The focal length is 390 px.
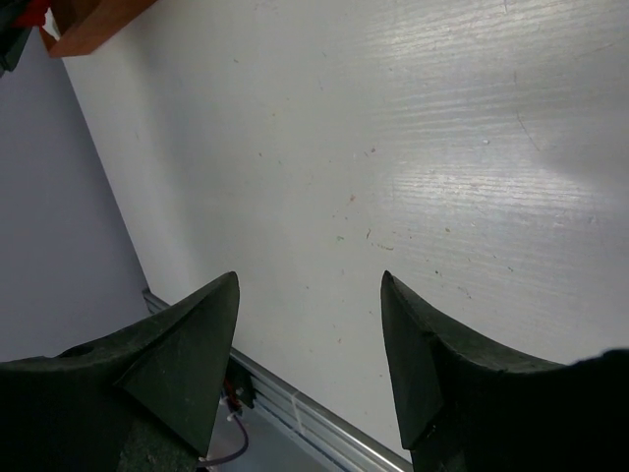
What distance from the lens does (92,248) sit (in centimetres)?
73.5

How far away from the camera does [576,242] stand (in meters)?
0.18

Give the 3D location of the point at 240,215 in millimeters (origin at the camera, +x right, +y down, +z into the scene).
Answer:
(-85, -19, 400)

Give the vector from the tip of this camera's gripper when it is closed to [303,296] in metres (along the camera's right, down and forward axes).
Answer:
(-0.013, 0.041, 0.221)

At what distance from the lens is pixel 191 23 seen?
33.3cm

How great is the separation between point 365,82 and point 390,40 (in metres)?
0.03

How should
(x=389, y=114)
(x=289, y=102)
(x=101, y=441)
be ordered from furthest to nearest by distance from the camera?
(x=289, y=102) > (x=389, y=114) > (x=101, y=441)

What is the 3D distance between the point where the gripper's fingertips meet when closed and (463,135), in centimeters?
11.5

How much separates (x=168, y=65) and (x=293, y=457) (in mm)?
532

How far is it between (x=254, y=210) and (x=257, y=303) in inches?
5.02

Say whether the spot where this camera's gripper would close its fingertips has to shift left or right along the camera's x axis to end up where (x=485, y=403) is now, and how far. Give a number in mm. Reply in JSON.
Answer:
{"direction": "right", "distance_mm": 28}

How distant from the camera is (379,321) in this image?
0.992 feet

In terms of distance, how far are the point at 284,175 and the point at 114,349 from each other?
0.26 m

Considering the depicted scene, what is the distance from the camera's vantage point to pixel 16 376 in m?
0.04

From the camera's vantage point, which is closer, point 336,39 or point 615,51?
point 615,51

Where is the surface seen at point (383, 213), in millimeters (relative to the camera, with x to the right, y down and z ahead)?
(41, -13, 258)

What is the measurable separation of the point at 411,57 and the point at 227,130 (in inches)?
8.00

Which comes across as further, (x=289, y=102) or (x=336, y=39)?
(x=289, y=102)

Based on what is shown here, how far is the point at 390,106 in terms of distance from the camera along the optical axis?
223mm

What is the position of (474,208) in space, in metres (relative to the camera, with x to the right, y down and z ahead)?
(0.083, -0.014, 0.210)

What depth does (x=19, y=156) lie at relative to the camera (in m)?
0.64

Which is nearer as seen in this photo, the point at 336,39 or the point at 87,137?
the point at 336,39

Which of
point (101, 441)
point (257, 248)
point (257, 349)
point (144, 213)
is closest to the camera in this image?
point (101, 441)

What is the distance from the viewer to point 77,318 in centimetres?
73.6

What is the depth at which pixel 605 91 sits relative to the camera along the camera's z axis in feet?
0.49

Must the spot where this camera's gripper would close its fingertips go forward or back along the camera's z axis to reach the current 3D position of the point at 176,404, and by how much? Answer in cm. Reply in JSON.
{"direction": "back", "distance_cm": 6.3}

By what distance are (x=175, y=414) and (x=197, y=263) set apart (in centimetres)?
47.4
